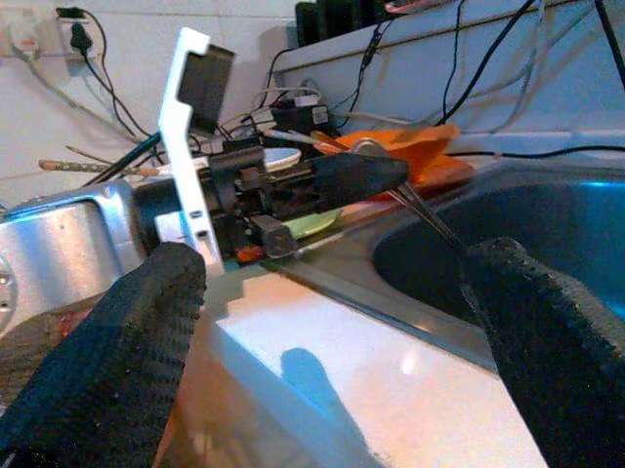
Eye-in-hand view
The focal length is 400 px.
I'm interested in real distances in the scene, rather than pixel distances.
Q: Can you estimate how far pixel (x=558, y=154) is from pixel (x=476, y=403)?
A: 48.8cm.
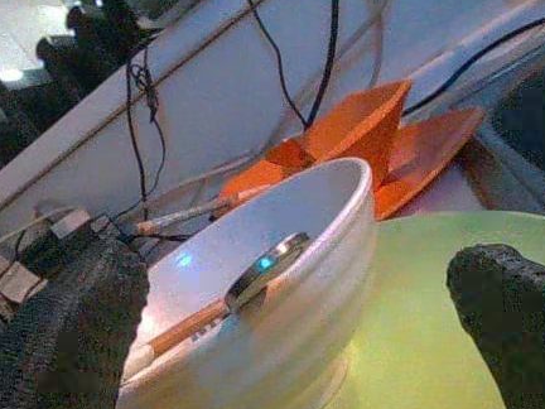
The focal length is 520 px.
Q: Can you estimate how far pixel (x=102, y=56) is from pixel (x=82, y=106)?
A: 8.7cm.
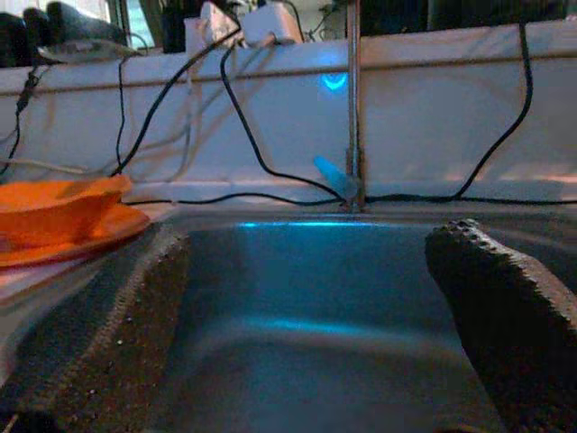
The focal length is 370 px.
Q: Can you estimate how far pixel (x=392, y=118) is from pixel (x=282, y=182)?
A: 18.6cm.
